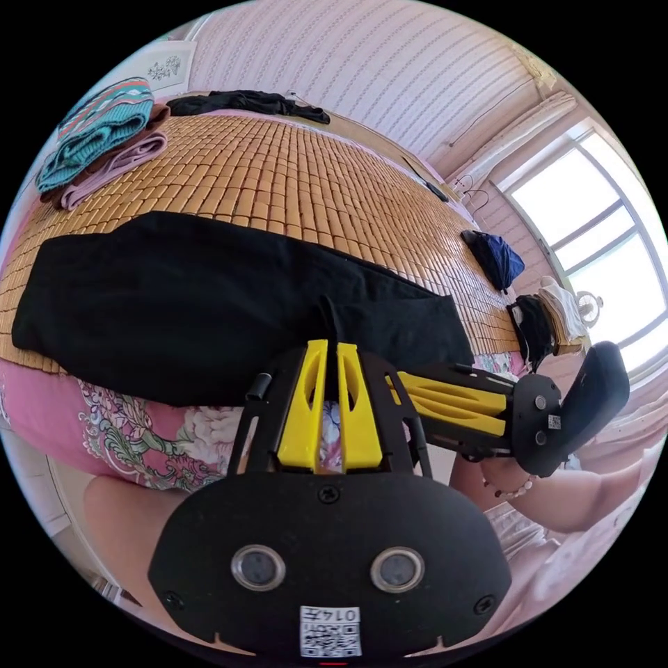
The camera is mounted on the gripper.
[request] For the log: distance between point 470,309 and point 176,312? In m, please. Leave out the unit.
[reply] 0.606
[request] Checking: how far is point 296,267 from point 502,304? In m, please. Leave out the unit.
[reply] 0.915
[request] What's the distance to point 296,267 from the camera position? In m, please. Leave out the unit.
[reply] 0.227
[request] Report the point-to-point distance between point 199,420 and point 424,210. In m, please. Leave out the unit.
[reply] 0.841
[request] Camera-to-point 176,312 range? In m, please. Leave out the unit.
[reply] 0.142
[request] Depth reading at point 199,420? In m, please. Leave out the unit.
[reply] 0.144
